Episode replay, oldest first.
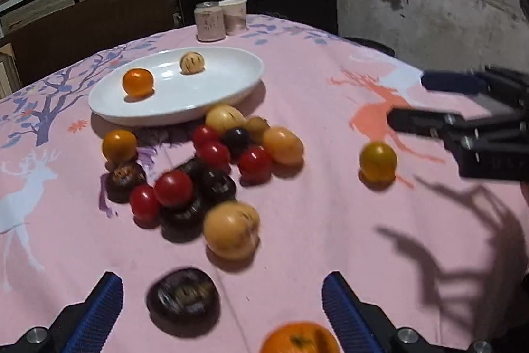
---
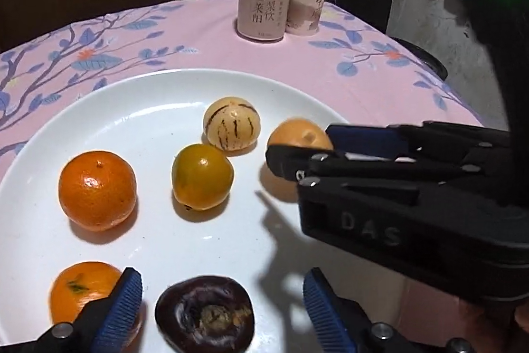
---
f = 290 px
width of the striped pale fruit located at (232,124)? 1.6 inches
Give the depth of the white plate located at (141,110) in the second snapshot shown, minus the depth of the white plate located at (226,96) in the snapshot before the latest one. -3.6 inches
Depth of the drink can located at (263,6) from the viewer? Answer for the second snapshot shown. 11.8 inches
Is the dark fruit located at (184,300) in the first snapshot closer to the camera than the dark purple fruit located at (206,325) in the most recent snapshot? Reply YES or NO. NO
